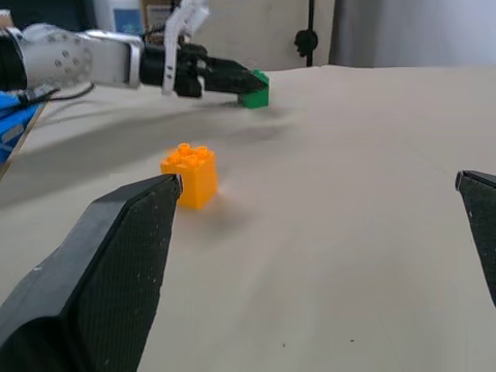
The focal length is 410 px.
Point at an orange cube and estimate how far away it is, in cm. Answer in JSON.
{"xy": [194, 164], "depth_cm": 31.1}
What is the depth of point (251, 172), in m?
0.390
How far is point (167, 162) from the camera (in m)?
0.312
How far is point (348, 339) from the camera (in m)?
0.224
